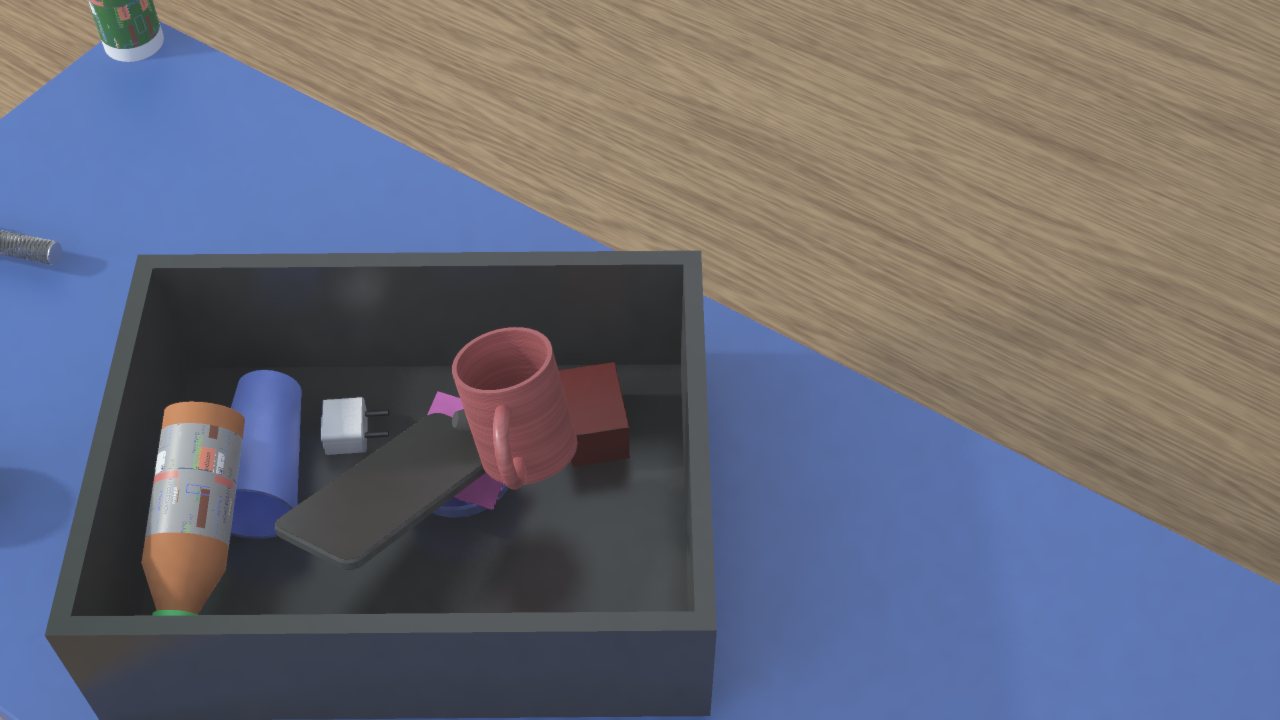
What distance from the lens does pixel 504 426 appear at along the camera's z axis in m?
0.98

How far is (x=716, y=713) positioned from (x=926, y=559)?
7.47 inches

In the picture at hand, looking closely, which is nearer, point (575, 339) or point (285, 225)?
point (575, 339)

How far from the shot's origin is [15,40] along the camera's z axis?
8.038 feet

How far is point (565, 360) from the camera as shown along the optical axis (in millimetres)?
1204

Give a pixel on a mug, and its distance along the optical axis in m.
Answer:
(519, 411), 0.998 m

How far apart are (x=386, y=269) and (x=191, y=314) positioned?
157mm

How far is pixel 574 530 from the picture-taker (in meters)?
1.12

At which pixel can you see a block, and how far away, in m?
(597, 413), 1.132 m

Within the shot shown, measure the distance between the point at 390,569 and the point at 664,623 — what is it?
0.804 ft

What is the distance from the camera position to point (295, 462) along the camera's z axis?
3.635ft

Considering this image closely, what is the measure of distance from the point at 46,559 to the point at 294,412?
19.9 cm

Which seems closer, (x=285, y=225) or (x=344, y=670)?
(x=344, y=670)

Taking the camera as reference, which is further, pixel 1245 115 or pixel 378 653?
pixel 1245 115

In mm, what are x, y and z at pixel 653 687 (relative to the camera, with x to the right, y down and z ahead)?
(9, 208, 1003)

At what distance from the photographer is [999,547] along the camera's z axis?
1114 millimetres

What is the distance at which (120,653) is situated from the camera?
96.0 centimetres

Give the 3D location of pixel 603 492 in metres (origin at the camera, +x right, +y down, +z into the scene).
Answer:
(-0.026, 0.095, 1.139)

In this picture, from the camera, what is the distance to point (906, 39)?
2.45 metres
